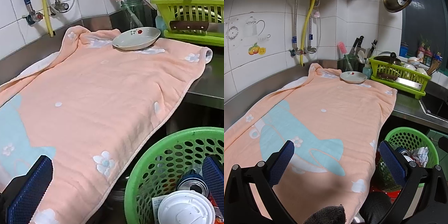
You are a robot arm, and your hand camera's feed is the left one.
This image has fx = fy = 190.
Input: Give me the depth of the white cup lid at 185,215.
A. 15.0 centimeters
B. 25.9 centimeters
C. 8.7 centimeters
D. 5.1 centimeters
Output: B
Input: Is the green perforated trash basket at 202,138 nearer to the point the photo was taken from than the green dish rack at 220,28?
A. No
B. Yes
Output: B
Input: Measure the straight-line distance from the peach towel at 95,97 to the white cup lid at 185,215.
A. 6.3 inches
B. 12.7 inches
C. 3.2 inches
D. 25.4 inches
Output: B
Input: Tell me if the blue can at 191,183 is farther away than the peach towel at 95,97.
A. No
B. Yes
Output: A
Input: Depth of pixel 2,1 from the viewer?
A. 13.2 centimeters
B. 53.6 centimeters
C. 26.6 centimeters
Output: B
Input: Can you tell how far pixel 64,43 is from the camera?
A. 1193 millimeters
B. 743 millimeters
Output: B
